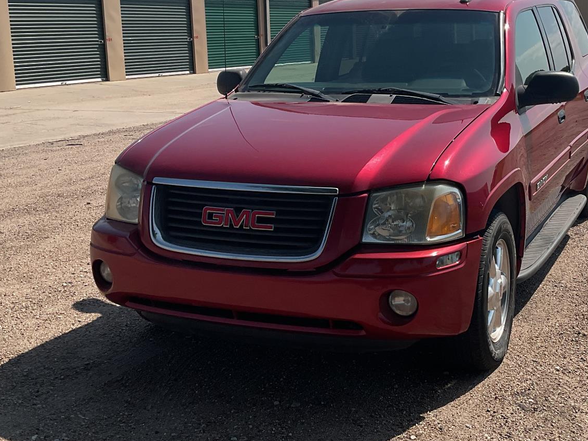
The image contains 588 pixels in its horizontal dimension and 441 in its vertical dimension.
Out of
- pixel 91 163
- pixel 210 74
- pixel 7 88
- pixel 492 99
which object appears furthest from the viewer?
pixel 210 74

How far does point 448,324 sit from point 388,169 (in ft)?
2.35

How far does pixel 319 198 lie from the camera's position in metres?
3.57

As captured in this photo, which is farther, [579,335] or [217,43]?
[217,43]

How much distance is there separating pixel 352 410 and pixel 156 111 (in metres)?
14.2

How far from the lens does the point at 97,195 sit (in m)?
8.57

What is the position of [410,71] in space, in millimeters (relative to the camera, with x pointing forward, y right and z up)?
(4803, 681, 869)

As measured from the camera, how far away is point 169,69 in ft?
91.8

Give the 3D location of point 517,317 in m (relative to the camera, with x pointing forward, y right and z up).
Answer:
(4.88, 1.33, -0.58)

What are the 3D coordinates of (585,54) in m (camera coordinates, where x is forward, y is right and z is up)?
(6.83, 2.47, 1.41)

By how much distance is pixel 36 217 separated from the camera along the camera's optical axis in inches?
303

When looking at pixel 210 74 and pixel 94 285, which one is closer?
pixel 94 285

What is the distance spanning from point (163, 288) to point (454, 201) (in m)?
1.36

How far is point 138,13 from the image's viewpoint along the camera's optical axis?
26.4 m

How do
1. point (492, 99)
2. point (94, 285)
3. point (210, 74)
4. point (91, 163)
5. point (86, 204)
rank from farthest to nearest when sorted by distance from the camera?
point (210, 74)
point (91, 163)
point (86, 204)
point (94, 285)
point (492, 99)

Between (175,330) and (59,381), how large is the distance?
0.73 m

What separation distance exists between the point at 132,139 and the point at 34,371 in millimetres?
8647

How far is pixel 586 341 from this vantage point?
4.47 m

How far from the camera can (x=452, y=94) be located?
4518mm

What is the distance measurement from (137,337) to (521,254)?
2181 mm

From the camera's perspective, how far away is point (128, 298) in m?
4.07

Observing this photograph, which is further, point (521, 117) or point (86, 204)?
point (86, 204)

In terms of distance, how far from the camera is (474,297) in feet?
12.1
